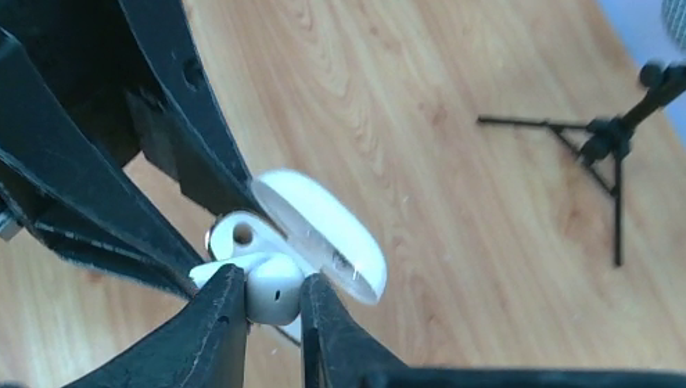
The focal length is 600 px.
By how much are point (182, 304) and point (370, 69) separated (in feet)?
0.974

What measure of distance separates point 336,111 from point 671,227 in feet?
1.128

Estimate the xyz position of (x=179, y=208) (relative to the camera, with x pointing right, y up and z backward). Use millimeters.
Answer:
(-145, -13, -517)

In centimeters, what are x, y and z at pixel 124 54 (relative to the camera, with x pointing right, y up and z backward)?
(-6.5, 4.1, -17.1)

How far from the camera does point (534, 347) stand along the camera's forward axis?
1.723ft

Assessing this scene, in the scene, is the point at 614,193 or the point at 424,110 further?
the point at 424,110

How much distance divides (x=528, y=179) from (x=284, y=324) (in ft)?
1.608

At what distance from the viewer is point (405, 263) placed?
0.534 metres

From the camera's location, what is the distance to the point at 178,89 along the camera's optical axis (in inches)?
6.85

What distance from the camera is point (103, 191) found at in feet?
0.531

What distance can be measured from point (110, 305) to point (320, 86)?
28.5 cm

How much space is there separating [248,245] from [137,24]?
2.87 inches

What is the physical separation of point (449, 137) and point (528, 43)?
156 millimetres

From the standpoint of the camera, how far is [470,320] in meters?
0.524

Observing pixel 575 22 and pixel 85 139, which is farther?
pixel 575 22

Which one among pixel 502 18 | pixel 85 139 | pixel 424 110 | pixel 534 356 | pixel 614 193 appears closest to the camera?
pixel 85 139

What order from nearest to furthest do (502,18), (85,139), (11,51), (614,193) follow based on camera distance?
(11,51)
(85,139)
(614,193)
(502,18)

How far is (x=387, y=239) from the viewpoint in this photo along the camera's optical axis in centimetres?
54.0

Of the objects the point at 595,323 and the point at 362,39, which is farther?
the point at 362,39

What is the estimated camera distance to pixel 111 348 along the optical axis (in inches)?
18.16

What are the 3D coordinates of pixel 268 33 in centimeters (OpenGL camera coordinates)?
(-7.7, 16.2, -60.4)

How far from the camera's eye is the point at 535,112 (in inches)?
24.50

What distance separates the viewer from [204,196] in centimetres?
20.8
